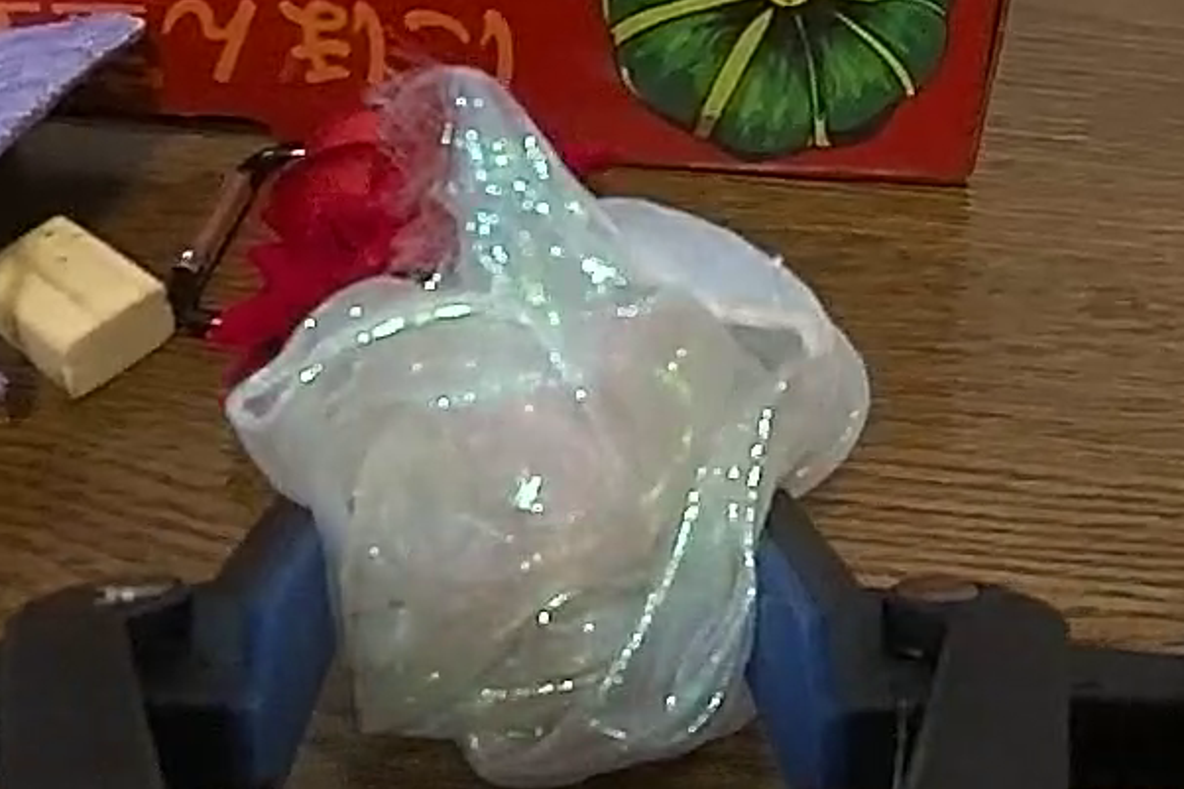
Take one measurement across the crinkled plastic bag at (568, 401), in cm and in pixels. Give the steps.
True size ≈ 5.9 cm
Opposite edges: (392, 731), (672, 209)
Size in pixels = sqrt((672 - 392)^2 + (731 - 209)^2) = 592 px
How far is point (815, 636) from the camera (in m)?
0.10
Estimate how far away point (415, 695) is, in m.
0.13
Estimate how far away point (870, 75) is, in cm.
25.0
